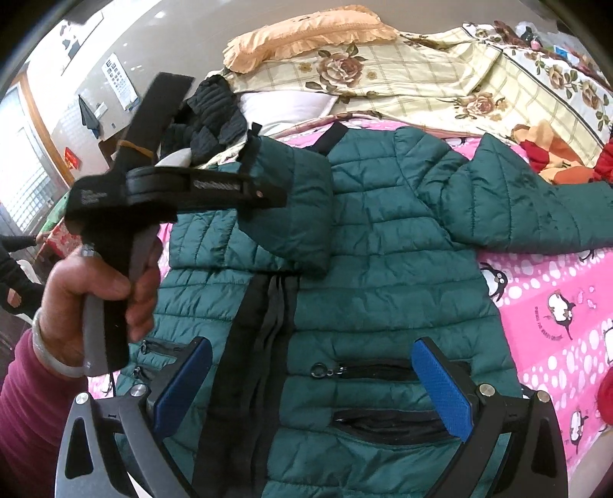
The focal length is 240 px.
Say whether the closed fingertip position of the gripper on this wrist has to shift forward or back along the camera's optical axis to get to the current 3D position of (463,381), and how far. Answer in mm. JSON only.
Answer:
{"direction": "back", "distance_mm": 62}

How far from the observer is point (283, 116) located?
68.2 centimetres

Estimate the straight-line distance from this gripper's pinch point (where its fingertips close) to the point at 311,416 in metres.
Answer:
0.085

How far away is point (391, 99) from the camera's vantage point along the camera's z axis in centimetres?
67.7

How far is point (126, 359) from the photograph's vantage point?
12.4 cm

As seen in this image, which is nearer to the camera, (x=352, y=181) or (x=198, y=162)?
(x=352, y=181)

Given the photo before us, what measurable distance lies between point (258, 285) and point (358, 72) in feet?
2.994

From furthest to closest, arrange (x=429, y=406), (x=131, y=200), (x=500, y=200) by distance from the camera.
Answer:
(x=500, y=200), (x=429, y=406), (x=131, y=200)

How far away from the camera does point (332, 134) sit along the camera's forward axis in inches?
13.50

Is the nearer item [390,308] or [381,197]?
[390,308]

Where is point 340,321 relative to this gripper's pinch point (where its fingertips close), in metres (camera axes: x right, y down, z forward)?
(0.028, 0.008, 0.081)

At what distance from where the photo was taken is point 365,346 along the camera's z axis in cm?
18.9

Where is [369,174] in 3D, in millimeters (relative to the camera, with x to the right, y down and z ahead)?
(85, -136, 302)

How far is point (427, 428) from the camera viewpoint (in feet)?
0.426

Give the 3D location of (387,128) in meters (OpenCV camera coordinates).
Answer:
(0.153, -0.279, 0.381)

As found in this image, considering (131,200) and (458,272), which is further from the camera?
(458,272)

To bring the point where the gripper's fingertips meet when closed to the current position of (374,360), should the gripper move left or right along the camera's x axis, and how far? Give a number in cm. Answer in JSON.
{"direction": "right", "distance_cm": 5.2}

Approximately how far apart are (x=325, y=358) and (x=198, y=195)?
15.8 cm

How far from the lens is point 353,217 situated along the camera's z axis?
0.297m

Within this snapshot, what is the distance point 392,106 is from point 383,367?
90.2 centimetres

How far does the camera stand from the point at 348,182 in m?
0.315

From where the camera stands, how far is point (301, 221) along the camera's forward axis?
8.96 inches

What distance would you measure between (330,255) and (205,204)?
0.560ft

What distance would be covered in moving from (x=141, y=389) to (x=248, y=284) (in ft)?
0.683

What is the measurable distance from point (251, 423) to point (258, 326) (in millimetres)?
102

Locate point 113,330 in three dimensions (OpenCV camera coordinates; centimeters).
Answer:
(-13.2, 4.0, 11.6)

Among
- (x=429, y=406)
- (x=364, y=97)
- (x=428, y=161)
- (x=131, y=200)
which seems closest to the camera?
(x=131, y=200)
